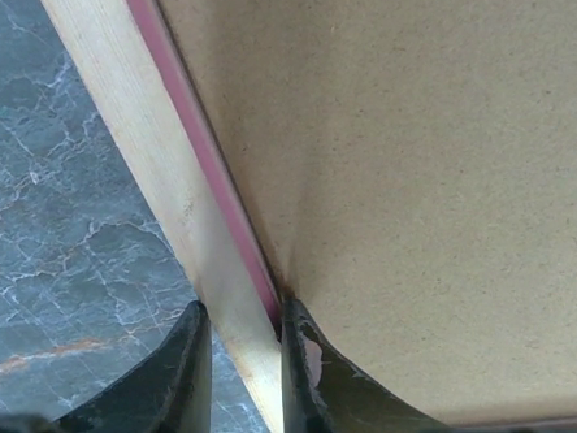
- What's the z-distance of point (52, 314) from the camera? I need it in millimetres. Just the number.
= 175
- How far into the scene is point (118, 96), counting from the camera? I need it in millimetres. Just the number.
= 123
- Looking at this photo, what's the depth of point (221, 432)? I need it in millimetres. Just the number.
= 66
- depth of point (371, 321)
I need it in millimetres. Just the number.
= 162
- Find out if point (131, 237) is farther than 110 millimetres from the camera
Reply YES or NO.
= YES
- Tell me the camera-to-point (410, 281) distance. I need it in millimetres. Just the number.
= 152
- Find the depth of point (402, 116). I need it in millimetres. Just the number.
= 126
